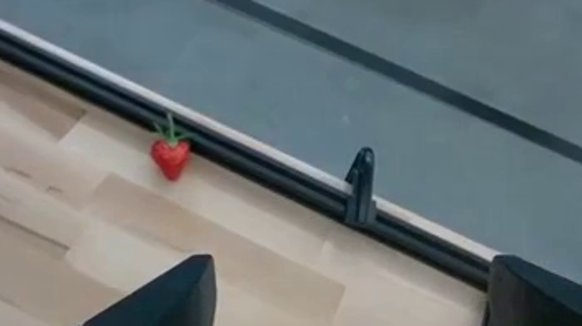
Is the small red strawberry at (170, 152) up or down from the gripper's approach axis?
Down.

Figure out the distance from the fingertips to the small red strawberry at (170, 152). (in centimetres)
37.5 centimetres.

